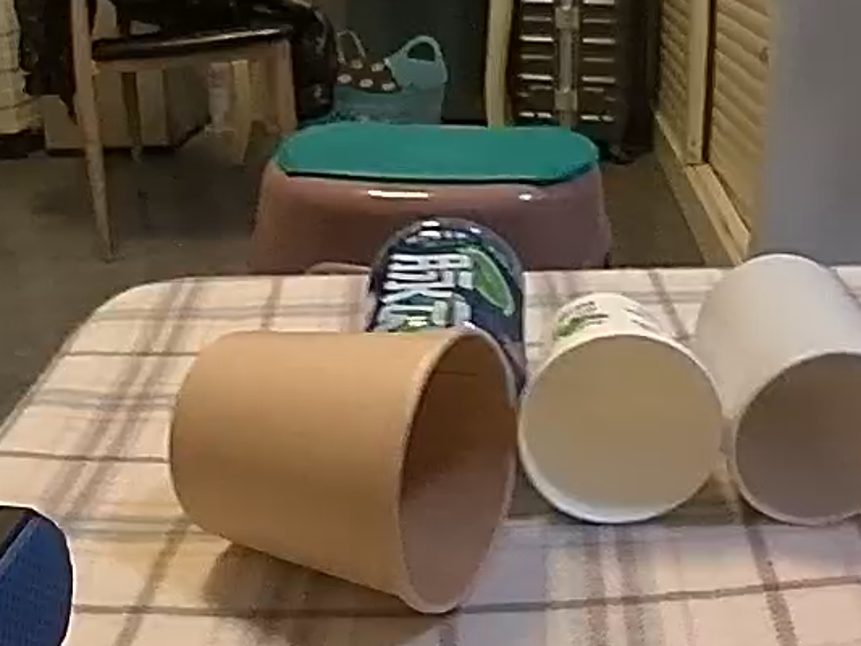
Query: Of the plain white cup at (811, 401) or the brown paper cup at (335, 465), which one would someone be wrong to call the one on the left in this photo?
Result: The plain white cup
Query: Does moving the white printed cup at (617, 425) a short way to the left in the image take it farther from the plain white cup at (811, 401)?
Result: Yes
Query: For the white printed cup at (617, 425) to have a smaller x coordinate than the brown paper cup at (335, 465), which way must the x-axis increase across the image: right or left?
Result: Left
